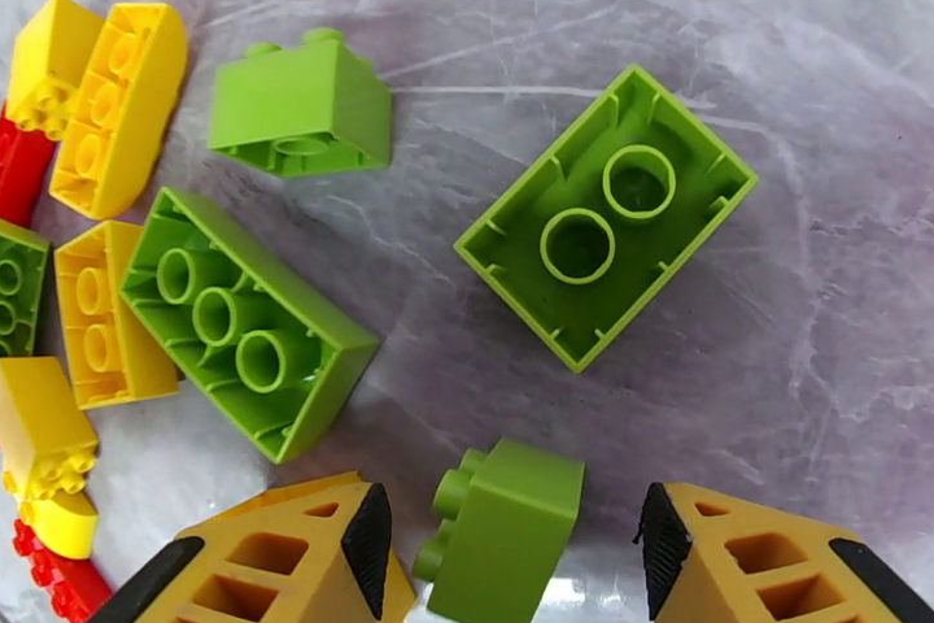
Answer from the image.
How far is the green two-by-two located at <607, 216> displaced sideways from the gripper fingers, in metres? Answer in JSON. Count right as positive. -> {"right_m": 0.016}
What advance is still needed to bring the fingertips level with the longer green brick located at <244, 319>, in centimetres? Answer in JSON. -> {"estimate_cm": 3.1}
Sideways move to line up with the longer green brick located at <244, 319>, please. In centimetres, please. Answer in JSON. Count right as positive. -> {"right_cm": -6.1}
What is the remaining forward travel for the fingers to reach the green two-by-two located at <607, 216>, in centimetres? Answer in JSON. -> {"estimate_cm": 3.3}
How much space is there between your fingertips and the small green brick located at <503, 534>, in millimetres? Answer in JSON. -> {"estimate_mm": 7}
